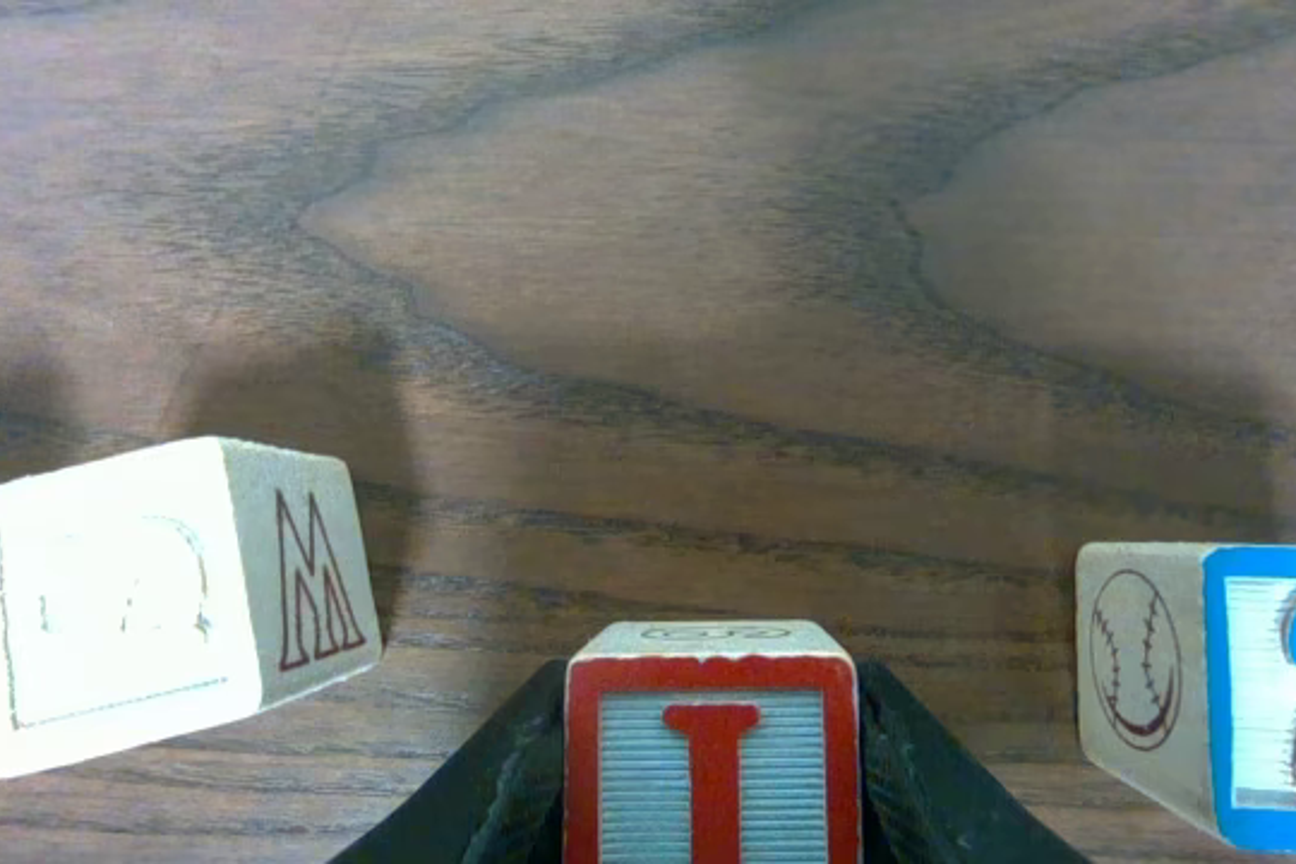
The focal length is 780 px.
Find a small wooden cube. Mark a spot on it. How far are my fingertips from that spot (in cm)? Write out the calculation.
Where the fingertips would meet: at (696, 708), depth: about 9.5 cm
Small wooden cube: at (162, 565), depth: about 8.0 cm
Ahead = object depth - fingertip depth = 8.0 - 9.5 = -1.5 cm
Right of the fingertips: about -5.6 cm
Down from the fingertips: about -2.0 cm
Total distance = sqrt(ahead^2 + right^2 + down^2) = sqrt((-1.5)^2 + (-5.6)^2 + (-2.0)^2) = 6.1 cm
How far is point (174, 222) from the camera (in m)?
0.118
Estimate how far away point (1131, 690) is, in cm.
9.3
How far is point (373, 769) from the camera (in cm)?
10.7
